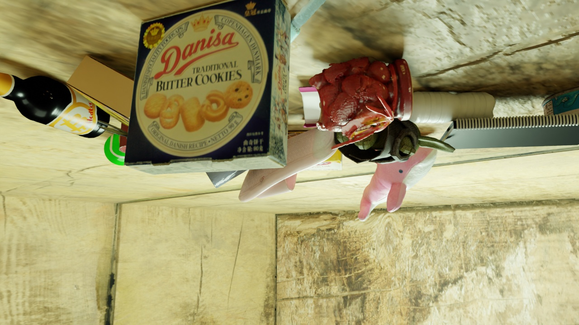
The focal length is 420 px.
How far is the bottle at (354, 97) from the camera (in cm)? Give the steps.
Opposite edges: (309, 84), (412, 84)
True size ≈ 11.7 cm
Size in the image = 412 - 309 = 103 px
Depth = focal length * true size / size in the image = 420 * 11.7 / 103 = 47.7 cm
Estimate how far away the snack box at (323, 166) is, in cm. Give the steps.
Opposite edges: (288, 138), (342, 168)
True size ≈ 12.5 cm
Size in the image = sqrt((342 - 288)^2 + (168 - 138)^2) = 62 px
Depth = focal length * true size / size in the image = 420 * 12.5 / 62 = 84.7 cm
